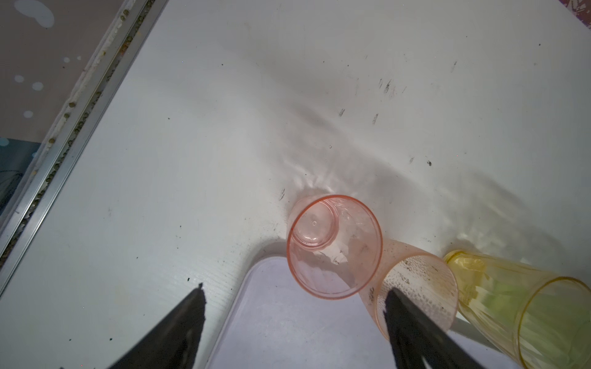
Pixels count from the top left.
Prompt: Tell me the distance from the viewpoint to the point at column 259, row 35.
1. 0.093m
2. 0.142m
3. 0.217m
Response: 3

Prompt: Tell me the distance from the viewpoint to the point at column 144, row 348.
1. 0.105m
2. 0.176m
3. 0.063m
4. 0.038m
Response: 3

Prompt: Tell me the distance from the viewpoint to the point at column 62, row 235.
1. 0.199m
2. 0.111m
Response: 1

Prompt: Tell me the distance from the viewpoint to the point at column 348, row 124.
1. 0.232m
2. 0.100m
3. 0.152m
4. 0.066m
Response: 1

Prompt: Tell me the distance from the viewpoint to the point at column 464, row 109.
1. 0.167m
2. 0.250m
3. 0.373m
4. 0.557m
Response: 2

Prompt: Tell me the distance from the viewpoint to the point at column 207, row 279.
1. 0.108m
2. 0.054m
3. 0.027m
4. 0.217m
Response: 4

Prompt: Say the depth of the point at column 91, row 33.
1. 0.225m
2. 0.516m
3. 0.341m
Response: 1

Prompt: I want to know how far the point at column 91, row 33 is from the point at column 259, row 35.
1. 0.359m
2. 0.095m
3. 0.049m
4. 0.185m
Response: 4

